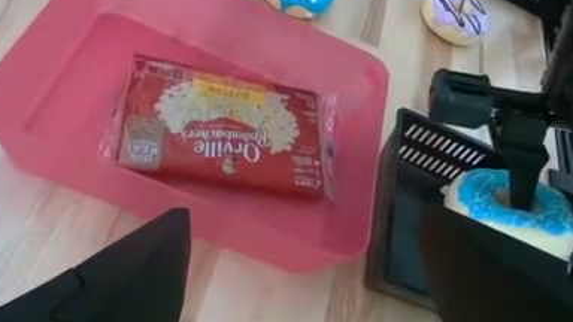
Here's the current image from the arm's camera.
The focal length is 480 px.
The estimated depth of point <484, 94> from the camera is 28.7cm.
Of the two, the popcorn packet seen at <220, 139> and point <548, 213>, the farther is the popcorn packet seen at <220, 139>.
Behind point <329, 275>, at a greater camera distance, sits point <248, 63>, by 6.5cm.
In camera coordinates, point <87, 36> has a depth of 38.7cm.
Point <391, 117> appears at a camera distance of 47.8cm.
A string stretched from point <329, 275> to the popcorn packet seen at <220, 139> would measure 13.2cm.
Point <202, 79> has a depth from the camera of 39.3cm.
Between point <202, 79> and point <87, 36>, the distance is 10.1cm.
